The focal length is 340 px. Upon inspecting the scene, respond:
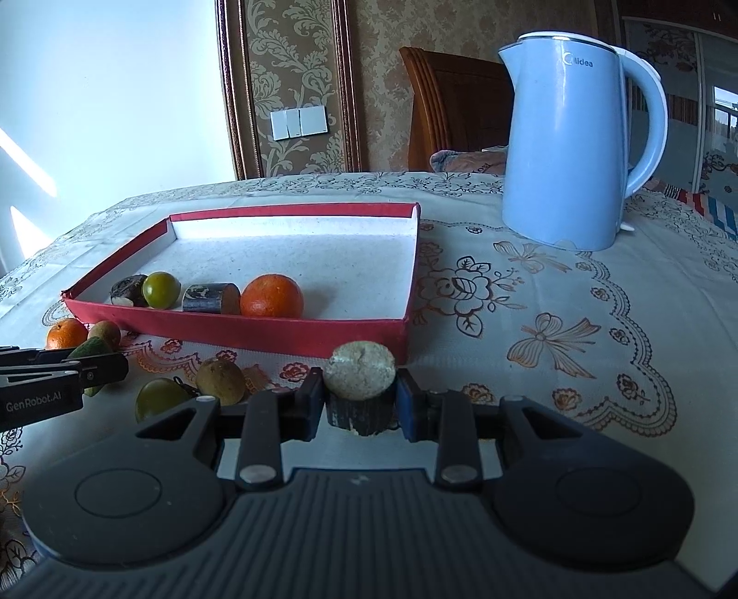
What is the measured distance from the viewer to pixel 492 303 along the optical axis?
0.243 m

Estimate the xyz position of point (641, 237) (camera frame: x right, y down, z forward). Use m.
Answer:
(0.362, -0.069, 0.325)

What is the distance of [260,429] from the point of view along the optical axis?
0.237 feet

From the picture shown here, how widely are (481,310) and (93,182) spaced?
42.48 inches

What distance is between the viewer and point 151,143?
0.808 meters

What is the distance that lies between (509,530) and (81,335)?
0.978ft

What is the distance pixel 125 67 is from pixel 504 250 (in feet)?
3.524

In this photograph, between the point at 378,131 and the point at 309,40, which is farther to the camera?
the point at 378,131

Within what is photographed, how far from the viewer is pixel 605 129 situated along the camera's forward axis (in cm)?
25.0

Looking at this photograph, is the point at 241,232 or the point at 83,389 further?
the point at 241,232

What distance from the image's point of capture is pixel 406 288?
0.266m

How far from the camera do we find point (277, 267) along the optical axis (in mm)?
310

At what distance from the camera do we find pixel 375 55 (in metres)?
1.002

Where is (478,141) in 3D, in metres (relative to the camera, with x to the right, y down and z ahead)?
(0.474, -0.594, 1.209)

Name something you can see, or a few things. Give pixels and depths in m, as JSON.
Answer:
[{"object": "dark-skinned chunk", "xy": [361, 385], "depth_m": 0.127}, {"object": "counter", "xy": [531, 323], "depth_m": 0.218}]

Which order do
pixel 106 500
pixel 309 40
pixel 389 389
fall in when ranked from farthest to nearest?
1. pixel 309 40
2. pixel 389 389
3. pixel 106 500

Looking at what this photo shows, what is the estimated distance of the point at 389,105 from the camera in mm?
1115

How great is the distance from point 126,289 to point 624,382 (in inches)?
15.23
